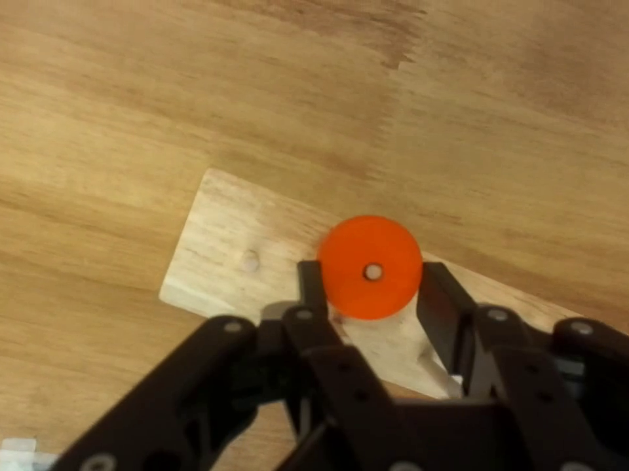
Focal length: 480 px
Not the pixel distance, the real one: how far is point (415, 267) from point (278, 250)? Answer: 0.06m.
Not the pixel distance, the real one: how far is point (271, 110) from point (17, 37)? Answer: 0.10m.
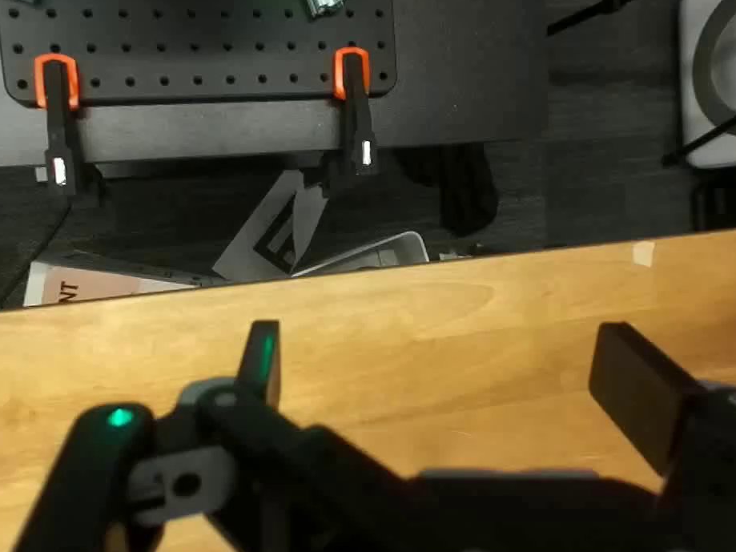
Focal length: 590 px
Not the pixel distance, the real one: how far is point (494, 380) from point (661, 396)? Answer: 0.46m.
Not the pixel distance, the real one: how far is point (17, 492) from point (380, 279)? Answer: 0.36m.
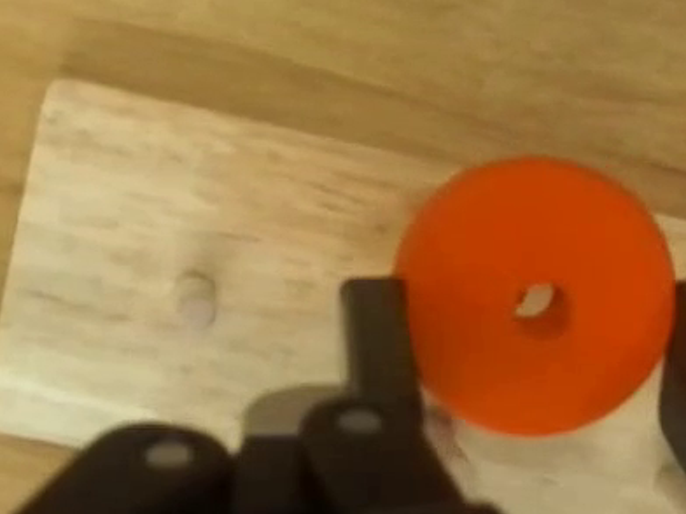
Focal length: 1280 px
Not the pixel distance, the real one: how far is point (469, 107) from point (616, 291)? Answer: 0.05m.
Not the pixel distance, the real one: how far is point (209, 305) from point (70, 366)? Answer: 0.02m.
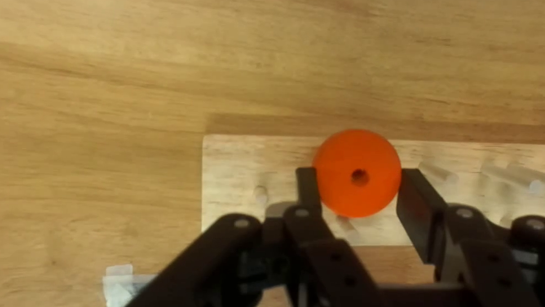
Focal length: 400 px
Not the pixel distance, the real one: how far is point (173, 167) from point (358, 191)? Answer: 0.09m.
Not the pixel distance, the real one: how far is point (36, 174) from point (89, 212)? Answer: 0.03m.
